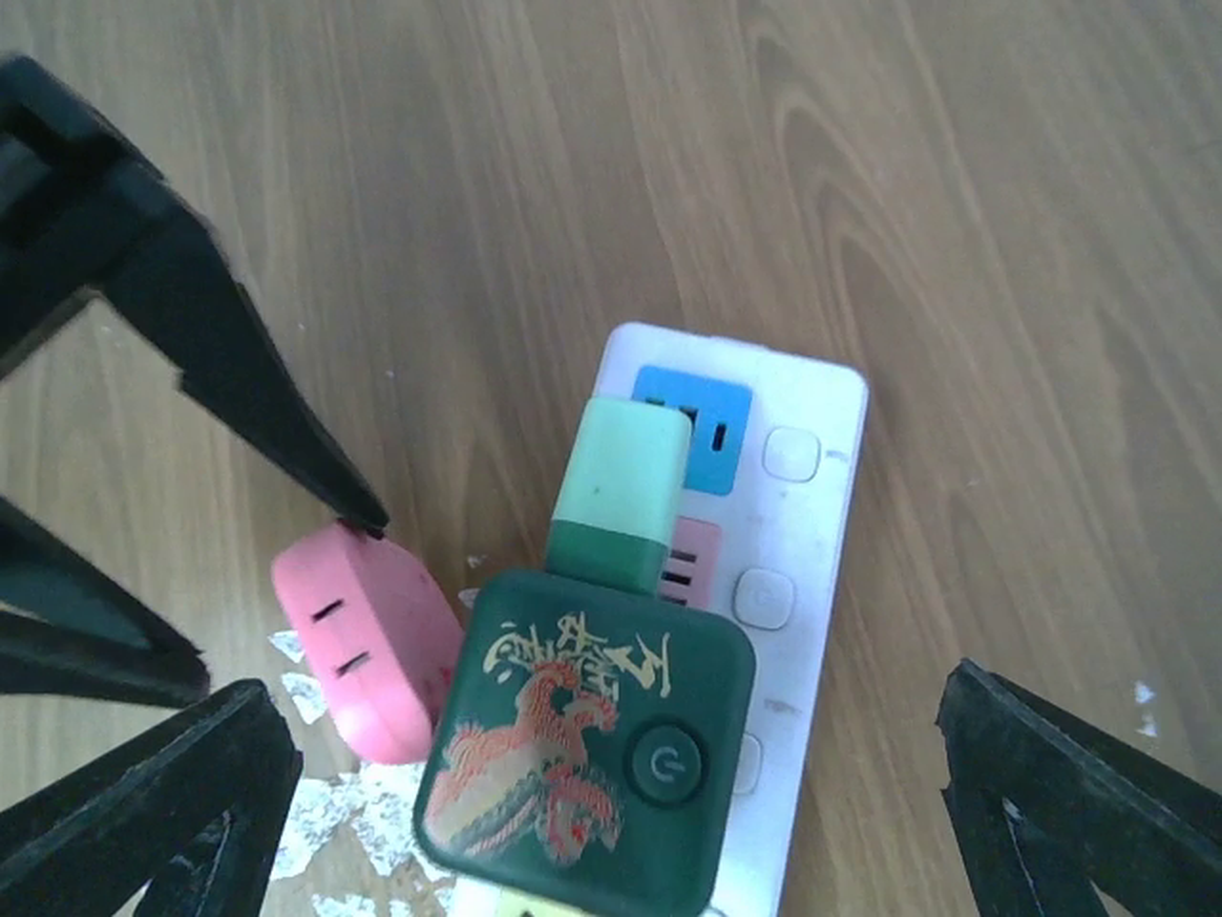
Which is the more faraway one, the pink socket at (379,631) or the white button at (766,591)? The white button is deeper.
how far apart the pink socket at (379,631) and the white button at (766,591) Close to 10.1 cm.
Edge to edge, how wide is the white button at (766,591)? 1.5 cm wide.
